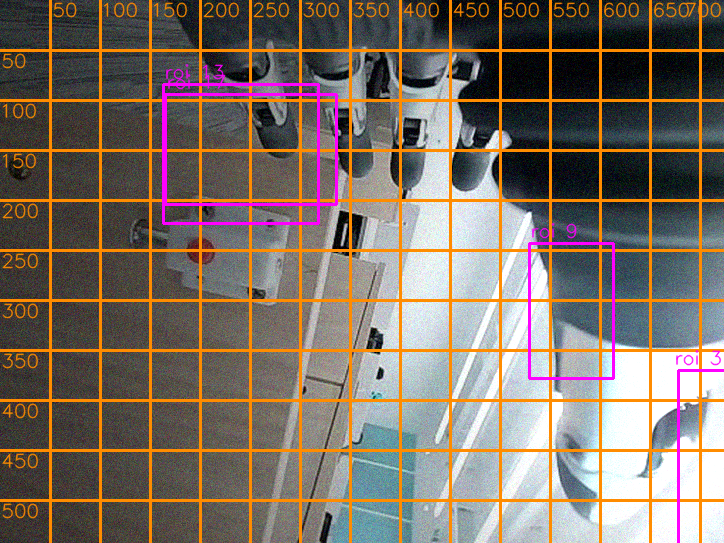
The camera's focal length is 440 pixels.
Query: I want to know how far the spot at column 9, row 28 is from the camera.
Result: 37.1 inches
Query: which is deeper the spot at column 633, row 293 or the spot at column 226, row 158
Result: The spot at column 226, row 158
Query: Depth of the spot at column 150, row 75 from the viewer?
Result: 58.1 inches
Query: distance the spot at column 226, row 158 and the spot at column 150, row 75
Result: 61.3 inches
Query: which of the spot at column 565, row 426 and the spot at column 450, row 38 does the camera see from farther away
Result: The spot at column 565, row 426
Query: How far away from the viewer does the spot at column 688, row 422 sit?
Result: 2.8 inches
